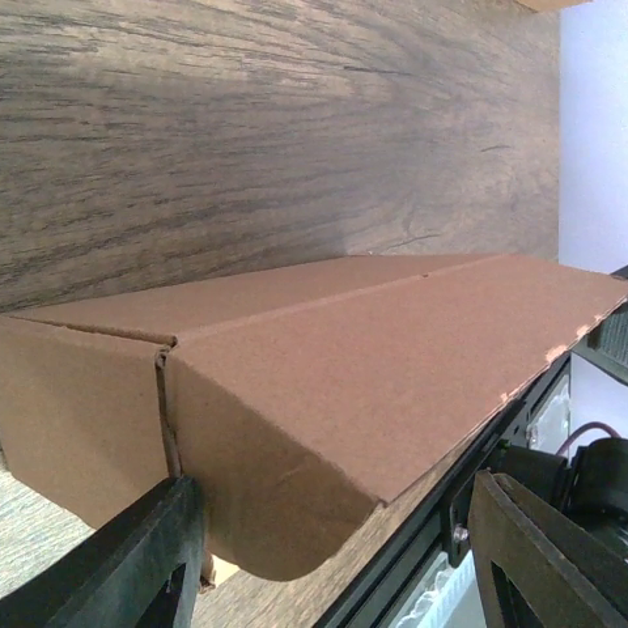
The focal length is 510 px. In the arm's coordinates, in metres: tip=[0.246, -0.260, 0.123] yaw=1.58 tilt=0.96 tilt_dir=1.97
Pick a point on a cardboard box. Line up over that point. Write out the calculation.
Cardboard box: pixel (306, 389)
Going straight down, the gripper lands at: (49, 402)
Offset right in the picture: about -0.005 m, after correcting for the viewing angle (in raw pixels, the point is right of the landing spot)
Offset up in the picture: about 0.023 m
Picture right, in the arm's axes = (cos(yaw), sin(yaw)) = (cos(1.58), sin(1.58)) = (-0.009, 1.000)
Picture up, in the arm's axes = (-sin(yaw), cos(yaw)) = (-1.000, -0.009)
Move = offset right * picture right + offset up * picture up = -0.005 * (-0.009, 1.000) + 0.023 * (-1.000, -0.009) = (-0.023, -0.005) m
Goal = tip + move = (0.246, -0.260) + (-0.023, -0.005) = (0.223, -0.265) m
Distance to move = sqrt((-0.023)^2 + (-0.005)^2) = 0.024 m
Lined up before the move (within 0.02 m)? 0.024 >= 0.02, so no
